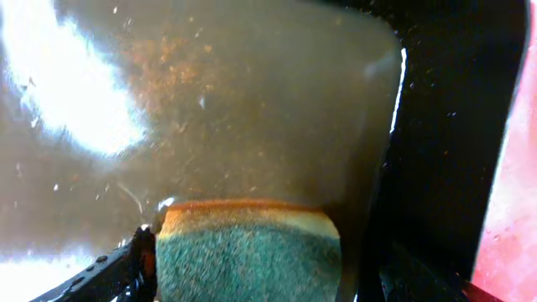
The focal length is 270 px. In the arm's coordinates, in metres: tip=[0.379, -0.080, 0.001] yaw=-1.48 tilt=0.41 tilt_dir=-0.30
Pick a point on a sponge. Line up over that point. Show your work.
Sponge: at (247, 257)
Where the gripper would land: (267, 248)
Offset right in the image ≈ -0.007 m
Offset up in the image ≈ 0.000 m
Image right, in the arm's axes = (cos(yaw), sin(yaw)) = (cos(-1.48), sin(-1.48)) = (0.091, -0.996)
Image up, in the arm's axes = (-sin(yaw), cos(yaw)) = (0.996, 0.091)
Move = offset right × image right + offset up × image up = -0.007 × (0.091, -0.996) + 0.000 × (0.996, 0.091) = (-0.001, 0.007) m
New position = tip + move = (0.379, -0.080) + (-0.001, 0.007) = (0.378, -0.073) m
Distance to move = √((-0.001)² + 0.007²) = 0.007 m
Already lined up (within 0.02 m)? 0.007 < 0.02, so yes
